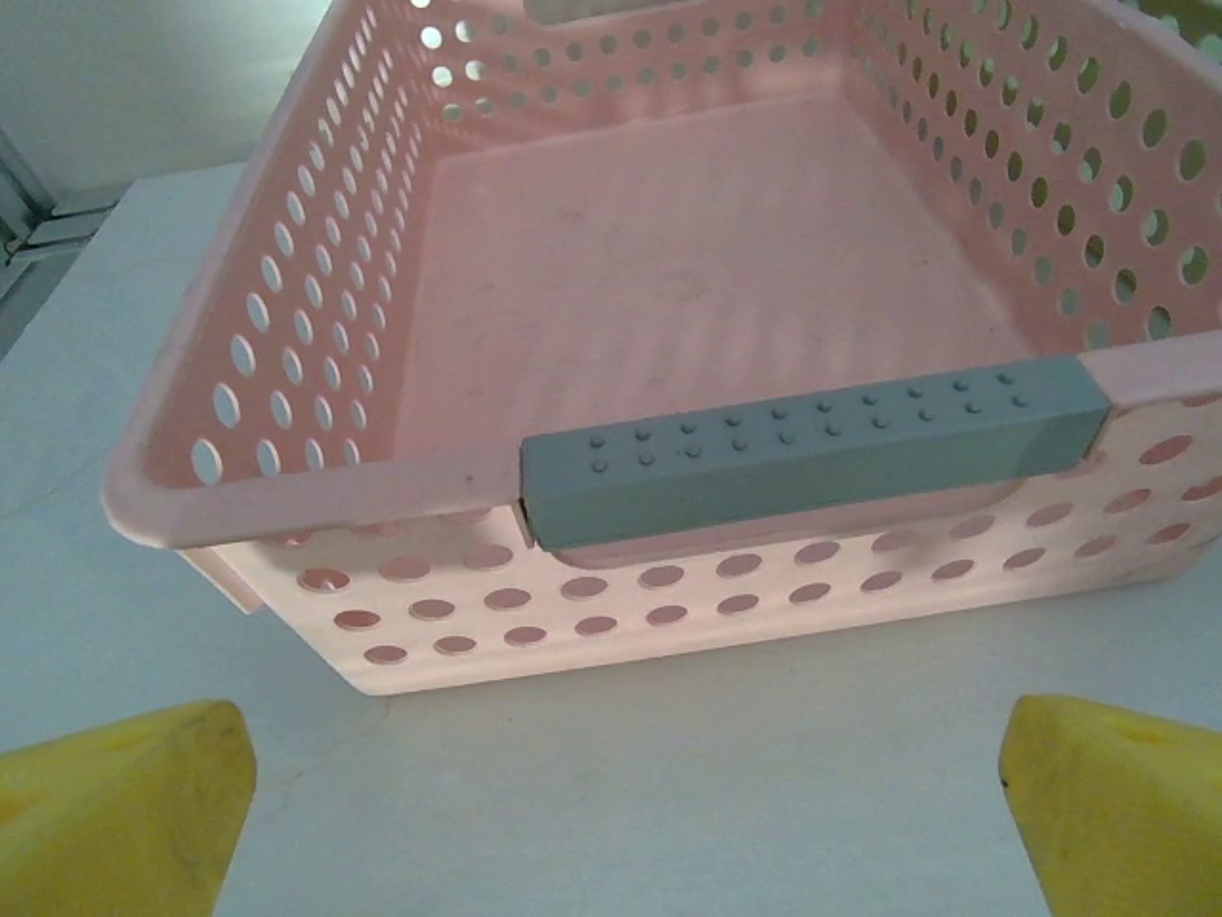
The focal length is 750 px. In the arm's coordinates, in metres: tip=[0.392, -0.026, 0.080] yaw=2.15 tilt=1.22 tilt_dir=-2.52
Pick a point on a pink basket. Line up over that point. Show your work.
Pink basket: pixel (344, 575)
Where the gripper would land: (664, 885)
Gap right in the image ≈ -0.047 m
Gap up in the image ≈ 0.032 m
Image right, in the arm's axes = (cos(yaw), sin(yaw)) = (cos(2.15), sin(2.15)) = (-0.547, 0.837)
Image up, in the arm's axes = (-sin(yaw), cos(yaw)) = (-0.837, -0.547)
Move = gap right × image right + gap up × image up = -0.047 × (-0.547, 0.837) + 0.032 × (-0.837, -0.547) = (-0.001, -0.057) m
Target = tip + move = (0.392, -0.026) + (-0.001, -0.057) = (0.391, -0.083) m
Distance to move = √((-0.001)² + (-0.057)²) = 0.057 m
Lined up before moving (within 0.02 m)? 0.057 ≥ 0.02, so no
